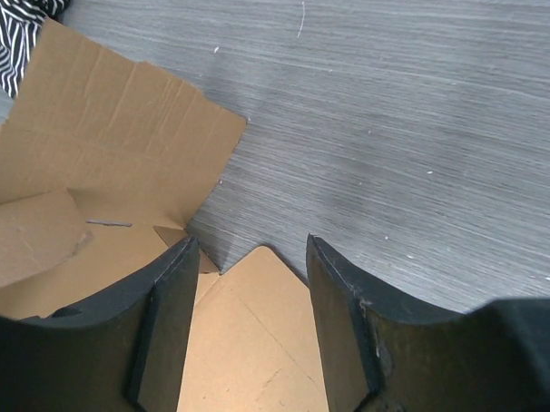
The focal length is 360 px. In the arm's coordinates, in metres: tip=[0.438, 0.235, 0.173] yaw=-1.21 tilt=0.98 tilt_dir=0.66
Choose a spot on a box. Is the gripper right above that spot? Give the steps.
Box: at (109, 151)
Spot straight below the gripper: (329, 226)
Gap right in the image ~ -0.126 m
Gap up in the image ~ 0.054 m
Image right, in the arm's axes = (cos(yaw), sin(yaw)) = (cos(-1.21), sin(-1.21)) = (0.353, -0.936)
Image up, in the arm's axes = (-sin(yaw), cos(yaw)) = (0.936, 0.353)
Move = gap right * image right + gap up * image up = -0.126 * (0.353, -0.936) + 0.054 * (0.936, 0.353) = (0.006, 0.137) m
Goal = tip + move = (0.438, 0.235) + (0.006, 0.137) = (0.444, 0.372) m
Length of the move = sqrt(0.006**2 + 0.137**2) = 0.137 m
Lined up (within 0.02 m)? 0.137 >= 0.02, so no
